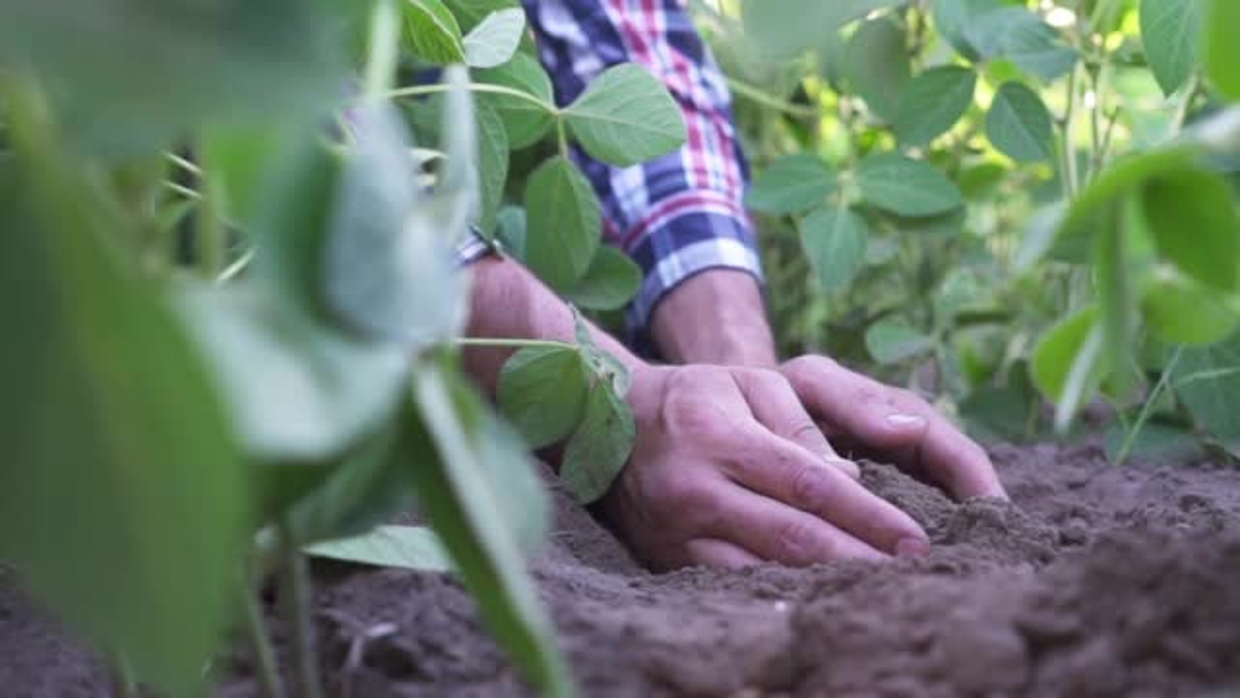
estimated depth of the green leaf located at <390, 243>	83.2 cm
depth at the point at <95, 74>	78.6 cm
camera-nearest of the plant stem located at <471, 88> and the shirt cuff located at <686, 260>	the plant stem
the point at <865, 82> depth (from camera)	172.9 cm
the point at <95, 74> to the plant stem located at <471, 88> dist	39.3 cm
farther target (the point at <1211, 598>, the point at <132, 92>)	the point at <1211, 598>
